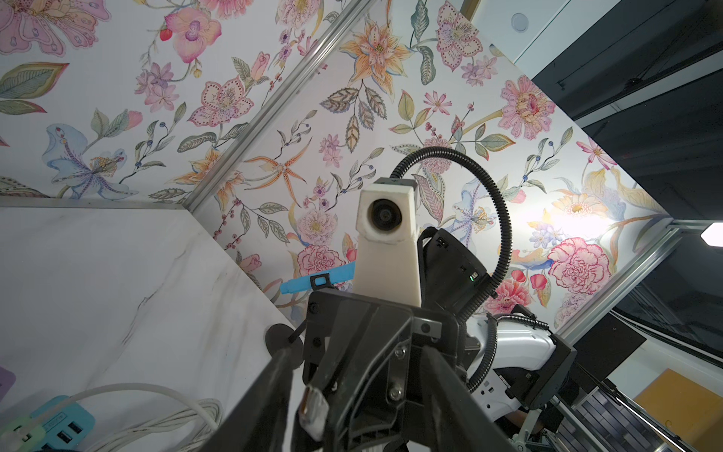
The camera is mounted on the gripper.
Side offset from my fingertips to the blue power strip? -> 28.5 centimetres to the left
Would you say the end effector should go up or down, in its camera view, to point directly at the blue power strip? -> Down
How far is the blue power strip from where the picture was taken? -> 25.1 centimetres
